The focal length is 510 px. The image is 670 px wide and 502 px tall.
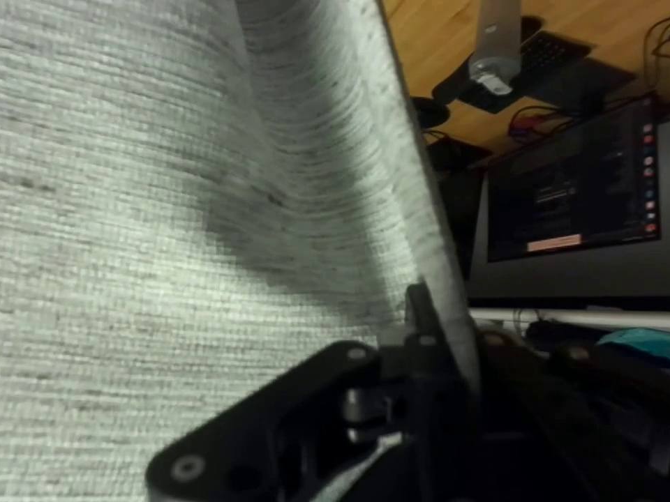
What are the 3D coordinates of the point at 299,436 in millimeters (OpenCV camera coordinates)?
(-7, 37, 101)

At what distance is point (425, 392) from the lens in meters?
0.099

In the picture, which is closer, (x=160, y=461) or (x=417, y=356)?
(x=160, y=461)

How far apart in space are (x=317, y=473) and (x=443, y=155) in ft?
5.506

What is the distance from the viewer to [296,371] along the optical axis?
0.374 feet

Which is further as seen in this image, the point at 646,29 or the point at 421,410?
the point at 646,29

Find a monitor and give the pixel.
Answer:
[572,181]

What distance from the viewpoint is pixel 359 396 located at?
118mm

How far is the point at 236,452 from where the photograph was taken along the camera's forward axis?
9.0cm

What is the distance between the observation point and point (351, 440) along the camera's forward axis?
123 millimetres

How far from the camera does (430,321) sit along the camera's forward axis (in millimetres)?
138

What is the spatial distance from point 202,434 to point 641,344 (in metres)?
1.131

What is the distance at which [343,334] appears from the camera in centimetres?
17.3

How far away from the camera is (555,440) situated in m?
0.086

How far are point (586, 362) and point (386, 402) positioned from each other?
0.153 ft

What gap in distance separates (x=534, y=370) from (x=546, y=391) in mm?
10

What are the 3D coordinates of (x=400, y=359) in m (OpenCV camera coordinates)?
(0.016, 0.027, 0.125)

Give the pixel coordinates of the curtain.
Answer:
(95, 230)
